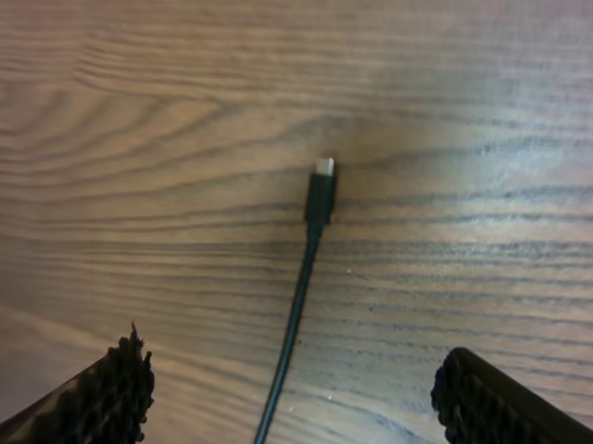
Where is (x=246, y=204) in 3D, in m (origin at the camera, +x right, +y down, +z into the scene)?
(-0.022, -0.008, 0.182)

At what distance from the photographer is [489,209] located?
154 mm

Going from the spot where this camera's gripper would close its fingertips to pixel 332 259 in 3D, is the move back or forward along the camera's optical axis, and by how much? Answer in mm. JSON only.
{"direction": "forward", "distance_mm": 79}

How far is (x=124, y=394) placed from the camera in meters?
0.080

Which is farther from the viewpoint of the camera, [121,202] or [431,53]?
[121,202]

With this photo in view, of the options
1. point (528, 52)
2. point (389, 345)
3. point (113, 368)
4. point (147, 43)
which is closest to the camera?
point (113, 368)

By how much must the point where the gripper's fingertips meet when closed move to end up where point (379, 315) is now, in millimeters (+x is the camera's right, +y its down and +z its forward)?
(34, 5, 75)

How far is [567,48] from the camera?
14.2 cm

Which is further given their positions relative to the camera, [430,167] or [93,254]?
[93,254]

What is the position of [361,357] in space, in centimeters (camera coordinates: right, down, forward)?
(2.8, 5.9, 17.3)

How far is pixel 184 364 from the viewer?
199mm

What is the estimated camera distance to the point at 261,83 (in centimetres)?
17.6

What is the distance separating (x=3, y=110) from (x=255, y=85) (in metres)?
0.147

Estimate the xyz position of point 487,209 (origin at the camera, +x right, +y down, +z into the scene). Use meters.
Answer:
(0.074, -0.005, 0.154)

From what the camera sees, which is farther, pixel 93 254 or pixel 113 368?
pixel 93 254

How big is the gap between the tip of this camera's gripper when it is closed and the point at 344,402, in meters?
0.097

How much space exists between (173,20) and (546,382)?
22.2 cm

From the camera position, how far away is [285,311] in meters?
0.181

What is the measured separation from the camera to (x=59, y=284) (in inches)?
8.53

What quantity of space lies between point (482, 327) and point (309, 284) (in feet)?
0.239

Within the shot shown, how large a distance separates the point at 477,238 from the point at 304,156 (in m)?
0.078

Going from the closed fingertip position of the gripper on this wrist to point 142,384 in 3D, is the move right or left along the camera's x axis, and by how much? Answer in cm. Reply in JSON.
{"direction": "left", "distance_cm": 3.6}

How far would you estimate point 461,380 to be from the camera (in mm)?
85

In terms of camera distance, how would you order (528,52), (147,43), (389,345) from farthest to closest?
(147,43), (389,345), (528,52)

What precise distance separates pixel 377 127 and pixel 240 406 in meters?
0.144

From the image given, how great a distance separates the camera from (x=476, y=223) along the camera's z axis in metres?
0.156

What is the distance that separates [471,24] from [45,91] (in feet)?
0.676
